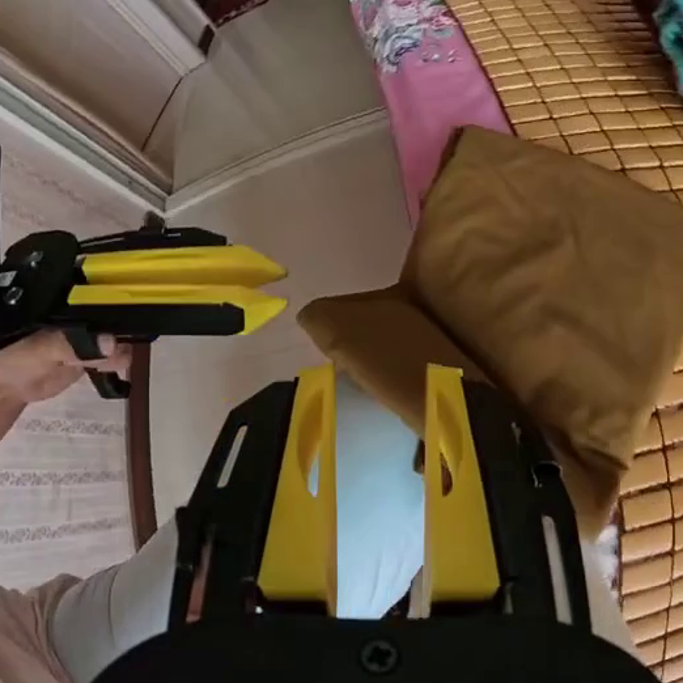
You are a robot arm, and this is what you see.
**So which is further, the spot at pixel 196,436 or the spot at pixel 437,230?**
the spot at pixel 196,436

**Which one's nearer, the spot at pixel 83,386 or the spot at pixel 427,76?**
the spot at pixel 427,76

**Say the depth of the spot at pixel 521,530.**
2.4 inches

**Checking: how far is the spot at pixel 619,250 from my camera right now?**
9.6 inches

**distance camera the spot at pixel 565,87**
12.2 inches

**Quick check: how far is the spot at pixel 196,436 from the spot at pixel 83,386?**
15.7 inches

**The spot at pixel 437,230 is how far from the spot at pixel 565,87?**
9.9 inches

